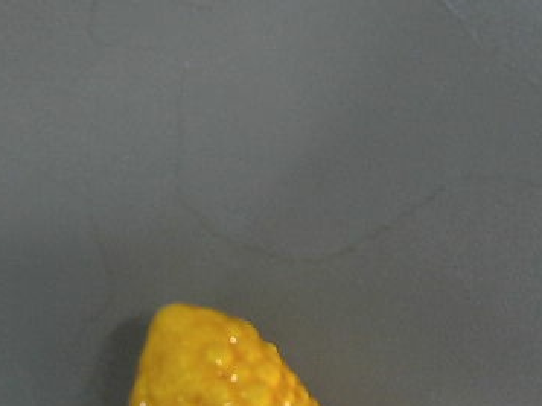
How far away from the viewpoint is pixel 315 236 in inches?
6.10

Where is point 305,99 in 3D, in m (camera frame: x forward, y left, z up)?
(0.150, -0.007, 0.022)

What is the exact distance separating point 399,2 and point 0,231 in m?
0.099

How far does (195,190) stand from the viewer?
153mm

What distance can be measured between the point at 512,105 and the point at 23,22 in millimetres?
104

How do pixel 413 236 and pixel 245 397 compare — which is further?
pixel 413 236

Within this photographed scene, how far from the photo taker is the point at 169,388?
0.128 meters

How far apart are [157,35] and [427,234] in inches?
2.85

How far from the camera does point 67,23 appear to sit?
146 millimetres

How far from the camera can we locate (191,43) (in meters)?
0.147

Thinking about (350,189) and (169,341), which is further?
(350,189)

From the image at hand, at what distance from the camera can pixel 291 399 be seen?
134 millimetres

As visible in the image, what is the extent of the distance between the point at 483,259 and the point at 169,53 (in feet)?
0.268

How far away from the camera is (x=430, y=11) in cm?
14.8

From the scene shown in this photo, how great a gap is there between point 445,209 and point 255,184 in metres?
0.042

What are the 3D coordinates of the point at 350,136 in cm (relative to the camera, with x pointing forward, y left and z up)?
(15.2, -1.7, 1.4)

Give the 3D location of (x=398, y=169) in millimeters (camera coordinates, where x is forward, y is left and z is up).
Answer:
(153, -27, 7)

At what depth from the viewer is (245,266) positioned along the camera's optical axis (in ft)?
0.510

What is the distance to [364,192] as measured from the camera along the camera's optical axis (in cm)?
15.4

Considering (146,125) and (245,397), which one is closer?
(245,397)
